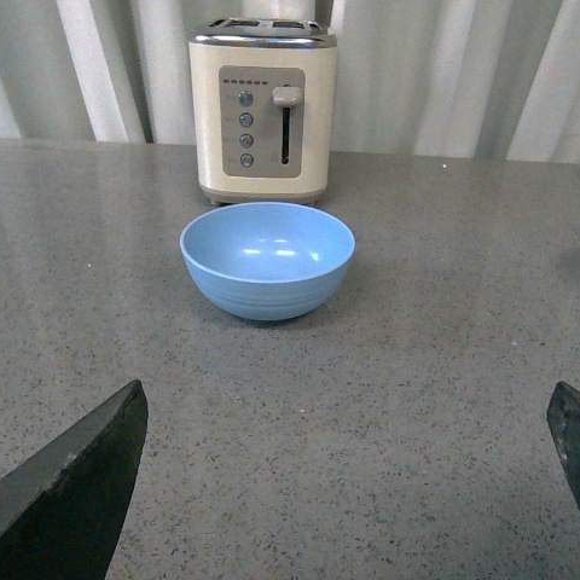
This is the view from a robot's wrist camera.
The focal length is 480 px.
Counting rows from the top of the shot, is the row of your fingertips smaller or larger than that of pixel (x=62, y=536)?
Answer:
smaller
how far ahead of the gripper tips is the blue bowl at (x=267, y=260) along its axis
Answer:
roughly 32.7cm
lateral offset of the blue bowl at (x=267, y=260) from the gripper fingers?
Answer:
left by 3.6cm
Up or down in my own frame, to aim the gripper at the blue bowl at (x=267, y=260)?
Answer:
down
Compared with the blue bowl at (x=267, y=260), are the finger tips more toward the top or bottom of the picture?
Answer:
bottom
